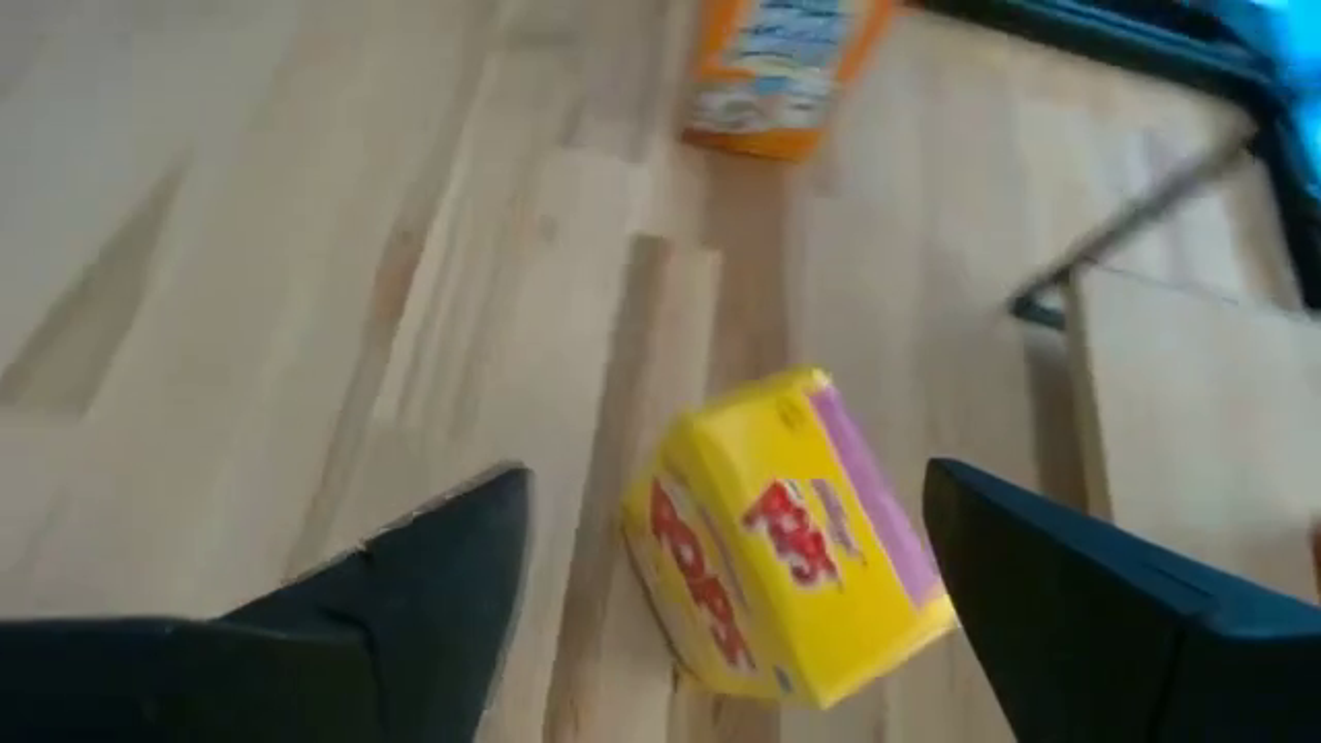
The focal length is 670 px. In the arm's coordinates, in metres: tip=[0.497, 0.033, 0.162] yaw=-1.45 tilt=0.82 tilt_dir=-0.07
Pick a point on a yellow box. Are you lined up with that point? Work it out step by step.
Yellow box: pixel (795, 541)
Where the gripper would land if it went straight down: (613, 603)
Gap right in the picture ≈ 0.024 m
Gap up in the picture ≈ 0.000 m
Picture right, in the arm's axes = (cos(yaw), sin(yaw)) = (cos(-1.45), sin(-1.45)) = (0.121, -0.993)
Picture up, in the arm's axes = (-sin(yaw), cos(yaw)) = (0.993, 0.121)
Move = gap right × picture right + gap up × picture up = 0.024 × (0.121, -0.993) + 0.000 × (0.993, 0.121) = (0.003, -0.024) m
Goal = tip + move = (0.497, 0.033) + (0.003, -0.024) = (0.500, 0.009) m
Length of the move = √(0.003² + (-0.024)²) = 0.024 m
Lined up (within 0.02 m)? 0.024 ≥ 0.02, so no
